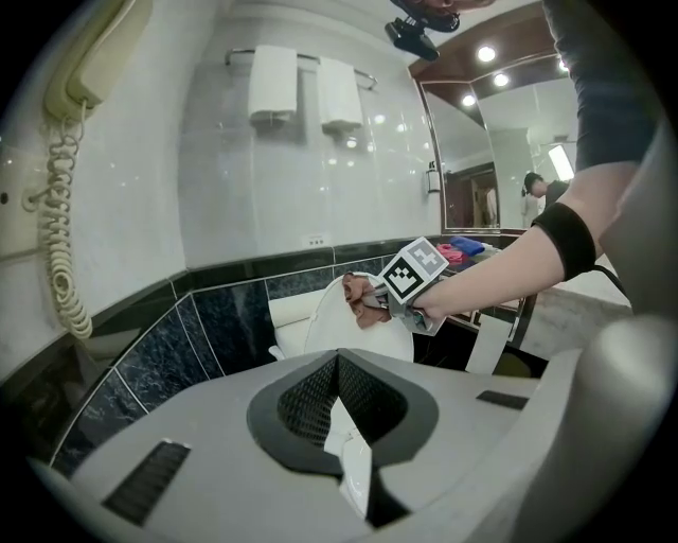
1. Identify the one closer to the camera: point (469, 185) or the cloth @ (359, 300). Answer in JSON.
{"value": "cloth @ (359, 300)"}
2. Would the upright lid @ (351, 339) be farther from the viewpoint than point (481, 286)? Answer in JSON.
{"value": true}
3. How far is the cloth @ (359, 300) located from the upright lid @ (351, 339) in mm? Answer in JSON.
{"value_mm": 107}
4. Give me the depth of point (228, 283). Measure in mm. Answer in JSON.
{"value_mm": 415}
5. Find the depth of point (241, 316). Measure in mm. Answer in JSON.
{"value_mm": 445}
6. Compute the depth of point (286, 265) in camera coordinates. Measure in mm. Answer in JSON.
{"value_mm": 484}
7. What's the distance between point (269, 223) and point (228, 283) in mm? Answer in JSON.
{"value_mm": 215}
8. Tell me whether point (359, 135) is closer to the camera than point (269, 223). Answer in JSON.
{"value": false}
